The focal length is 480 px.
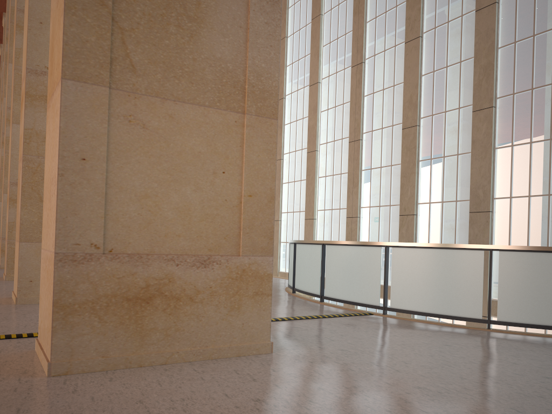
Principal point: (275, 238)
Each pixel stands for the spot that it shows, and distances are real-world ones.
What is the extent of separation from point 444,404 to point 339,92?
20.1 m

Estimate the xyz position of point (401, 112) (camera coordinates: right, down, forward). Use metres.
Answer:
(5.17, -5.15, 19.61)

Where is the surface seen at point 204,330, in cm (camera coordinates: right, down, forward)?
(-100, 128, 663)

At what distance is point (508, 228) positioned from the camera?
15447mm

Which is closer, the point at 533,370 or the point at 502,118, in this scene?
the point at 533,370

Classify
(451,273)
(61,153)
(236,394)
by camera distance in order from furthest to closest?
(451,273) → (61,153) → (236,394)

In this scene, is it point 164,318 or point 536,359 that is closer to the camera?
point 164,318

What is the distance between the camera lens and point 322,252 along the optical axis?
13500 millimetres

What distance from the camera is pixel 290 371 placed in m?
6.17

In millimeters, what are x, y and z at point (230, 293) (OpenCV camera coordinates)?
(-645, 792, 6838)

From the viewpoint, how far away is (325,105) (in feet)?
79.0

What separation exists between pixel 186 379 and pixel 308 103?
21.7 m

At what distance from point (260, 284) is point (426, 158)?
528 inches

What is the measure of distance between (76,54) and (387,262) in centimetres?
816

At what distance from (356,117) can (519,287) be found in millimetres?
13832

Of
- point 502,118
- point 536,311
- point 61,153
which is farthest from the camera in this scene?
point 502,118

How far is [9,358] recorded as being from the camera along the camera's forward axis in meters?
6.37

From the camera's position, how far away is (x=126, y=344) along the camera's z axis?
6076 millimetres

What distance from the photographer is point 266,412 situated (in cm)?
466

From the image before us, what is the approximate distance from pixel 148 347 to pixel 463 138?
572 inches

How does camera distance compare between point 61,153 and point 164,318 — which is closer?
point 61,153

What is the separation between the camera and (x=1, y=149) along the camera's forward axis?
2819 cm

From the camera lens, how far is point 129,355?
6.07m
